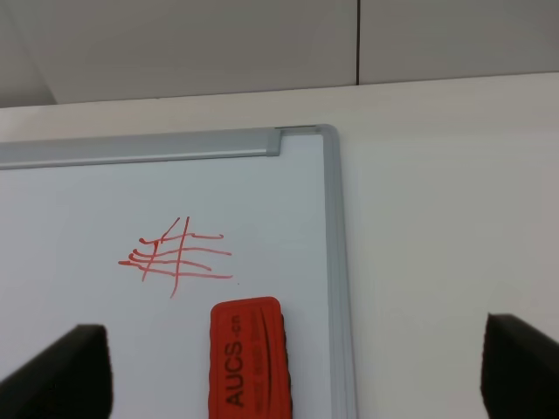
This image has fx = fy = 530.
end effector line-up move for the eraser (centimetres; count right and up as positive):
[-2.2, -17.9]
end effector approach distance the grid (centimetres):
35.3
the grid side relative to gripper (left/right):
left
